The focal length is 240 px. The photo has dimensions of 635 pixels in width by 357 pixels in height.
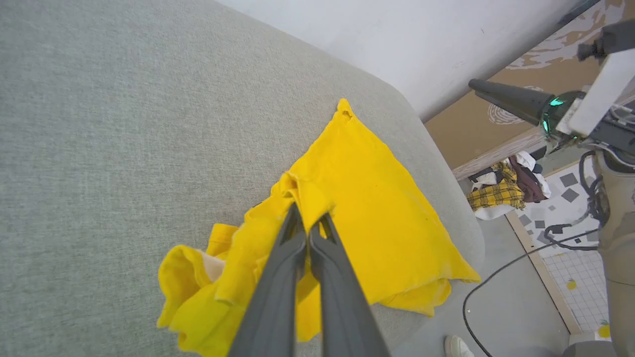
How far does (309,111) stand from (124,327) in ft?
0.818

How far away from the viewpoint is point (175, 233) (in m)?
0.156

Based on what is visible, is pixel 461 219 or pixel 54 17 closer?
pixel 54 17

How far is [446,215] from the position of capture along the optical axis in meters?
0.387

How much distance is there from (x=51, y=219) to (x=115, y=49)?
0.462 feet

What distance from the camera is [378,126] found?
38.2 cm

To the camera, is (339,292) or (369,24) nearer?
(339,292)

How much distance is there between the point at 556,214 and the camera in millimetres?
1214

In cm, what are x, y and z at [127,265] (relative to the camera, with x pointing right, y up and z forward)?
(-10.7, -5.3, 13.6)

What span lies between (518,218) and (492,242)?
0.370m

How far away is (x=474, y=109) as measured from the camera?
866 millimetres

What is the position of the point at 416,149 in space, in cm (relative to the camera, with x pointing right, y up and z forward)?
(17.7, 3.7, 42.9)

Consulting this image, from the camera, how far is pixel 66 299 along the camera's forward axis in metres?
0.115

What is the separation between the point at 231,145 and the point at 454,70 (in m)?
0.910

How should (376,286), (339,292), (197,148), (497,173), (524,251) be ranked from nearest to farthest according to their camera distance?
(339,292) → (197,148) → (376,286) → (497,173) → (524,251)

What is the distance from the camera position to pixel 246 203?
0.637 feet

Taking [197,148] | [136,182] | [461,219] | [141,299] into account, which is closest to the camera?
[141,299]

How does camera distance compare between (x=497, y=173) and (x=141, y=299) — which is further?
(x=497, y=173)

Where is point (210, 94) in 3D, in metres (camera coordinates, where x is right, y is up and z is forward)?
(-0.095, 0.069, 0.221)

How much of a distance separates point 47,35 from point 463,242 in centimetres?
52.9

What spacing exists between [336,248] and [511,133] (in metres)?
0.957

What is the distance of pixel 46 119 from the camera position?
0.456ft

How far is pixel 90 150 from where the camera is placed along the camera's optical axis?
0.146m
